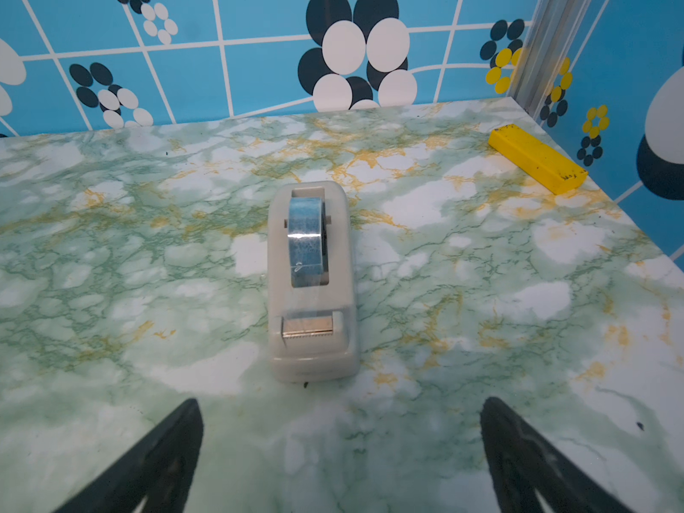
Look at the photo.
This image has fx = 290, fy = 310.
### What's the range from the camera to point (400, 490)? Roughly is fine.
About 14 cm.

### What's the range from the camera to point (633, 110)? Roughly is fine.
About 29 cm.

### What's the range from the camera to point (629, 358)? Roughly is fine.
About 17 cm.

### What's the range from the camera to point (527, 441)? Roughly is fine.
About 8 cm.

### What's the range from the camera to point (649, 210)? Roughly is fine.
About 28 cm.

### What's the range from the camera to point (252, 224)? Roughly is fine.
About 25 cm.

